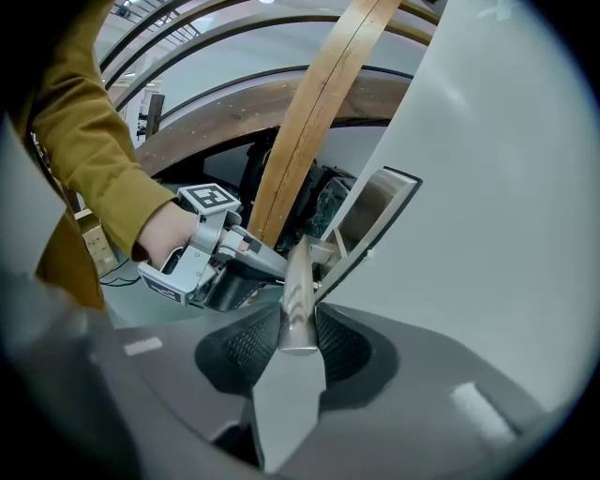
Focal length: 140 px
The clamped handle at pixel (x=298, y=301) lies at roughly 114 mm from the camera.
The door handle at pixel (x=296, y=277) lies at roughly 132 mm from the camera.
The z-distance from the camera to the surface at (x=407, y=134) is 120 mm.
Between the surface at (x=395, y=227) and the surface at (x=366, y=218), the one that comes first in depth is the surface at (x=395, y=227).
Between the surface at (x=185, y=291) and the surface at (x=235, y=283), the one more in the foreground is the surface at (x=185, y=291).
